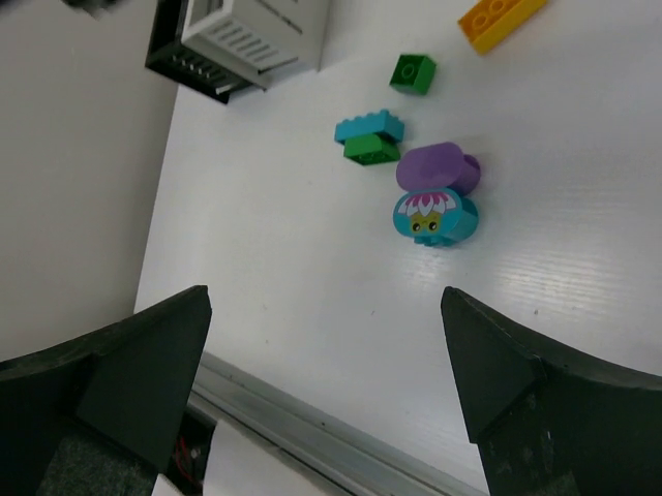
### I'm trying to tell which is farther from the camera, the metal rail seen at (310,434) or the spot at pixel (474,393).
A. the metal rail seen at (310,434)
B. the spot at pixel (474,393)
A

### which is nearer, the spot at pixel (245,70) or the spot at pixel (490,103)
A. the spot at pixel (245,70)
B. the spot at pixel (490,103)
B

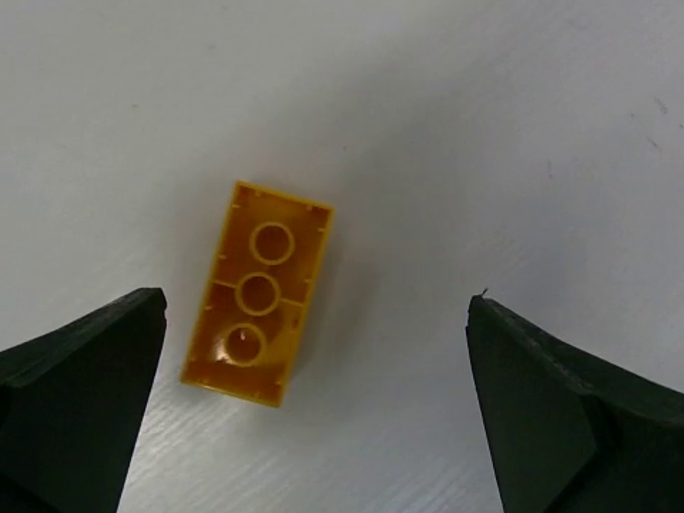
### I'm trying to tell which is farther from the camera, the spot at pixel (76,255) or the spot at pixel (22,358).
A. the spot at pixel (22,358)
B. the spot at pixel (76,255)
B

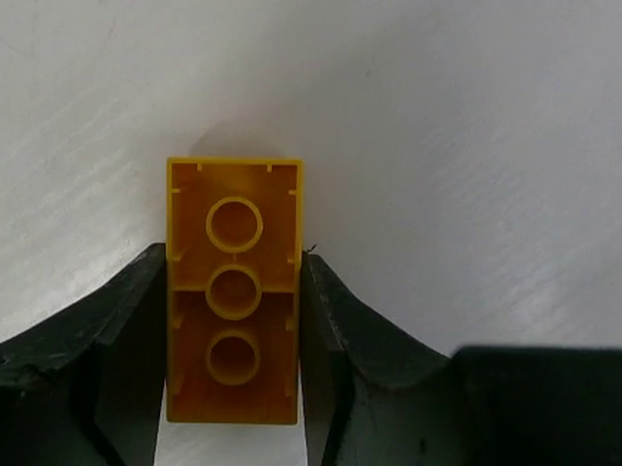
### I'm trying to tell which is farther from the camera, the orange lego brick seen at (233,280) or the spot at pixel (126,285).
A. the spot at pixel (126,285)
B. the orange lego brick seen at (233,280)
B

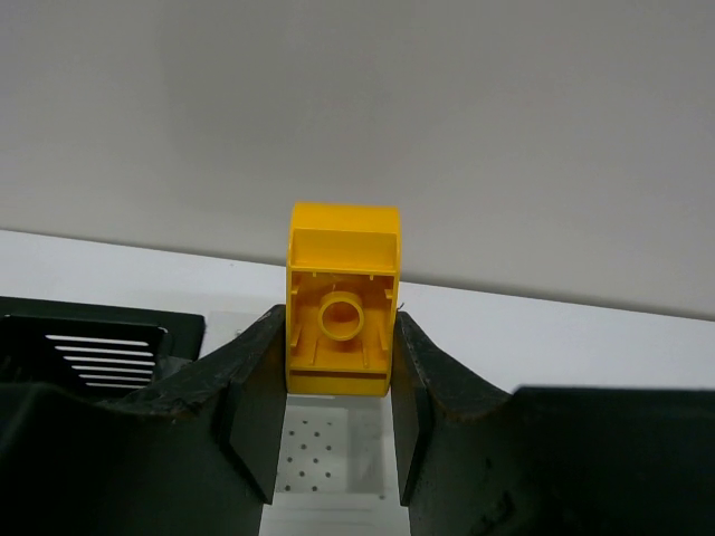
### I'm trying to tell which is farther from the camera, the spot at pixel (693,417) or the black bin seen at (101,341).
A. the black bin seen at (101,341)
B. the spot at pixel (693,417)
A

